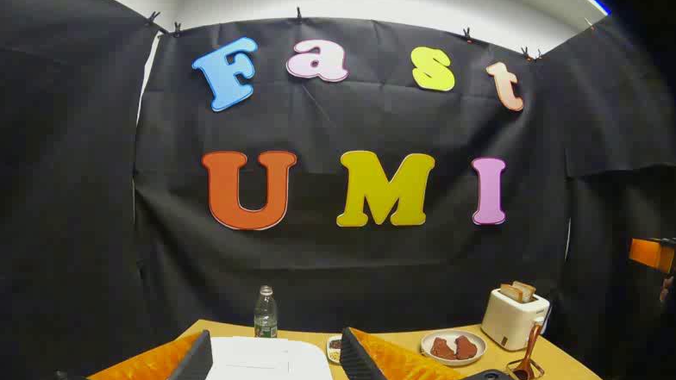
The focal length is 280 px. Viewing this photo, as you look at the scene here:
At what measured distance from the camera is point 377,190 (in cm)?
98.7

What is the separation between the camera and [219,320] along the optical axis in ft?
2.841

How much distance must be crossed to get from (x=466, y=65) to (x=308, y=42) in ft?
2.347

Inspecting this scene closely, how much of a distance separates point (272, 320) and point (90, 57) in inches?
45.43

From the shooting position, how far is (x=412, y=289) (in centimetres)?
99.0

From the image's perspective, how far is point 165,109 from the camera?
0.876 meters

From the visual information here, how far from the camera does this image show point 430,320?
99.3cm

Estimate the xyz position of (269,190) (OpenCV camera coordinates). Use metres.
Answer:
(-0.235, -0.002, 0.927)

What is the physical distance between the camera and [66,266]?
0.496m

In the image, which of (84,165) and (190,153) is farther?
(190,153)

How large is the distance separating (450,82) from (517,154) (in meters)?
0.460

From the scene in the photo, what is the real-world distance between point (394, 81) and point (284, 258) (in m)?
0.876

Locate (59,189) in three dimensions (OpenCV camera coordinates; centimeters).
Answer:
(-81.6, -3.2, 50.3)

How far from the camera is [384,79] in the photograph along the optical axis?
39.58 inches

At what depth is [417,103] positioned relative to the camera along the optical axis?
3.322ft

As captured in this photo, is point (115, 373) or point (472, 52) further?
point (472, 52)

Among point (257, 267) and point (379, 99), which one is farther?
point (379, 99)
